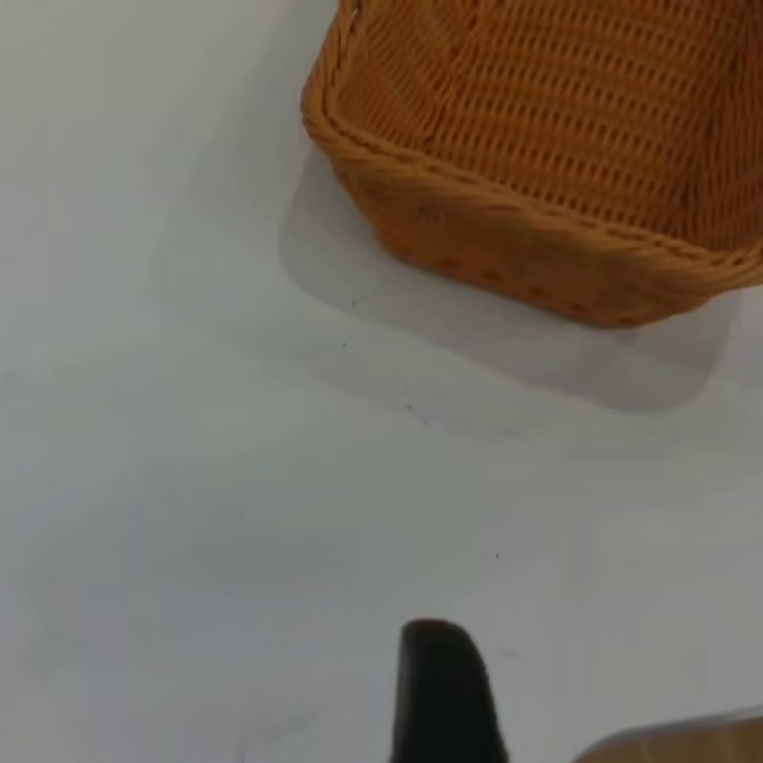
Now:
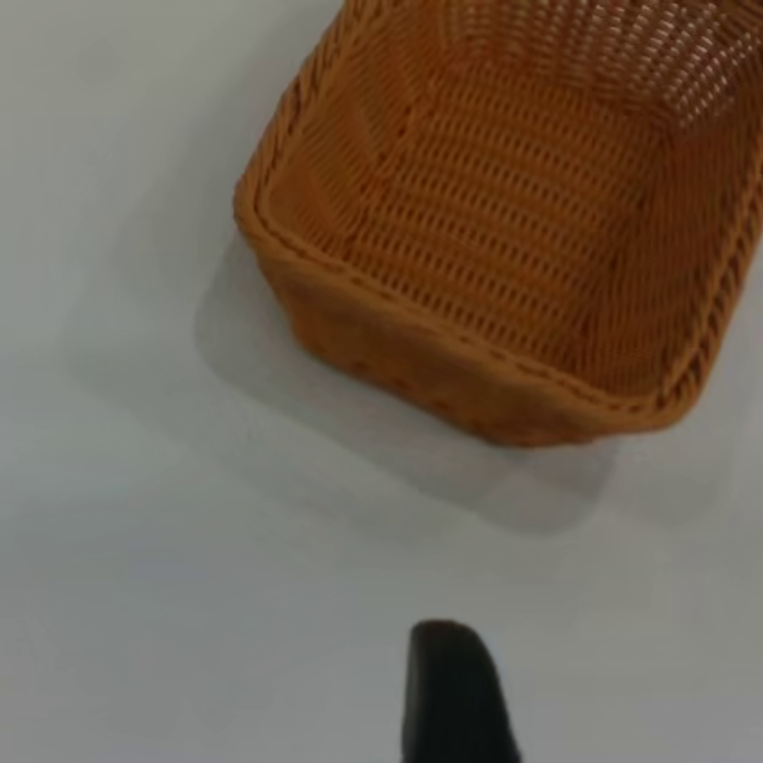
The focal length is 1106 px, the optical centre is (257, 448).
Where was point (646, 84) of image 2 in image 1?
out of view
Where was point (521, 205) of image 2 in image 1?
[605, 82]
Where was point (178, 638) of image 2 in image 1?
[291, 547]
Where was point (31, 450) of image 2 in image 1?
[132, 382]
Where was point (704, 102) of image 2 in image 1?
out of view
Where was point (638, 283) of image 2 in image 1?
[736, 143]
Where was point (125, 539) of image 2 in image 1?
[231, 457]
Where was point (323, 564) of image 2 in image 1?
[430, 464]
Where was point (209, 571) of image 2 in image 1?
[316, 481]
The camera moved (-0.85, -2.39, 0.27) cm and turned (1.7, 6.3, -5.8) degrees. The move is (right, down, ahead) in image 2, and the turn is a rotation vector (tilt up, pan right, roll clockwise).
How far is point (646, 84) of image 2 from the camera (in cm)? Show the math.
In image 1: out of view, so can't triangulate
Depth by eye ≈ 57.4 cm
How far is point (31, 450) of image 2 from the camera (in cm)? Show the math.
In image 1: (132, 382)
Lens distortion: small
With the camera's turn undone = (132, 382) rotated by (-1.7, -6.3, 5.8) degrees = (13, 395)
Disparity in y = 395 − 450 = -55 px
Pixels from centre = 395 − 448 = -53 px
Depth = (focal length × move down − pixels from centre × move ahead) / disparity = (1106 × (-2.39) − (-53) × 0.27) / (-55) = (-2643.34 − (-14.31)) / (-55) = -2629.03 / (-55) = 47.8 cm
